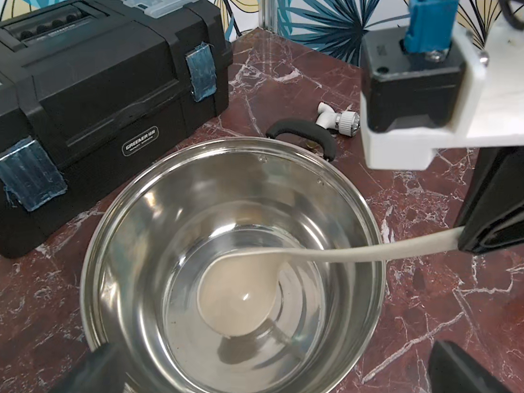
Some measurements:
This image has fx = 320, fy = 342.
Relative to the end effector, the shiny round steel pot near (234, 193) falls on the left.
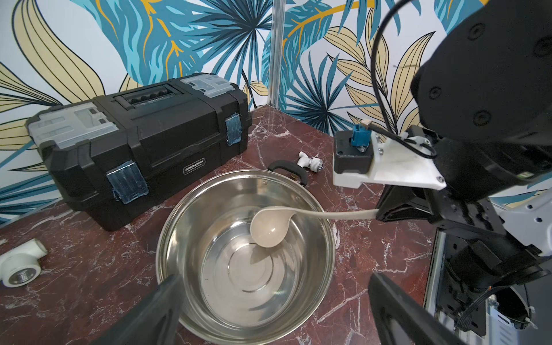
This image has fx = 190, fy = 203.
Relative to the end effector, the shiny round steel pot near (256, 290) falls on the left.
